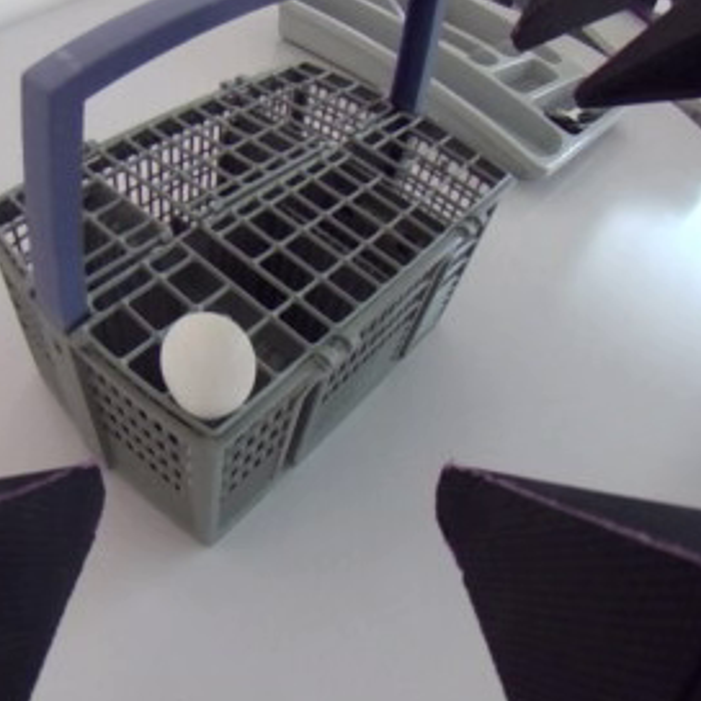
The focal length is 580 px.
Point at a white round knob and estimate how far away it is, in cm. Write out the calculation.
Pixel: (210, 364)
Opposite edges: (161, 367), (256, 367)
Size in the image = 256 - 161 = 95 px
Real size ~ 2.8 cm
Distance = focal length * real size / size in the image = 580 * 2.8 / 95 = 17.1 cm
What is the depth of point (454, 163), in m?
0.289
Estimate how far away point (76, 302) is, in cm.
18.8
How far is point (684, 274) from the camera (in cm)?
44.3
